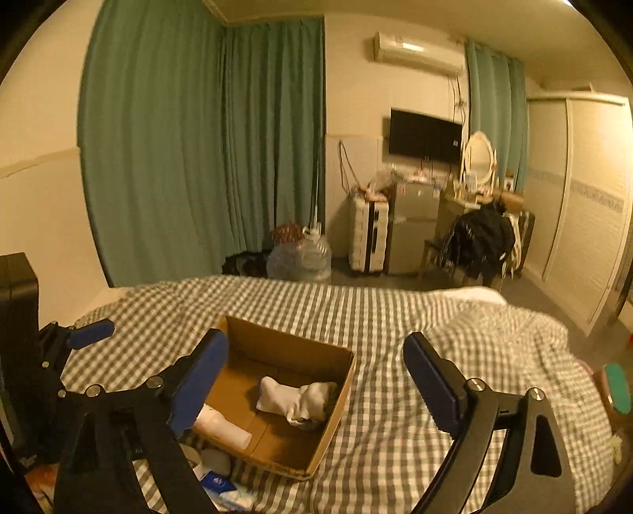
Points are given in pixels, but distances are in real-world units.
The segment joining the spot at pixel (249, 381) and the spot at pixel (436, 214) has a length of 1.82 m.
From where the picture was taken, the spot at pixel (193, 197) is about 1.43 m away.
The direct distance between the spot at pixel (469, 367) and the spot at pixel (193, 197) works out to 1.67 m.
Seen from the camera, the spot at pixel (156, 189) lies at a depth of 1.02 m.
Relative to the camera, the spot at pixel (444, 241) sits at a depth of 1.22 m.
Of the spot at pixel (469, 367) and the spot at pixel (436, 214), the more distant from the viewpoint is the spot at pixel (436, 214).
The z-distance from the camera to the spot at pixel (313, 199) is 2.16 m.
The spot at pixel (249, 381) lies at roughly 0.36 m from the camera.
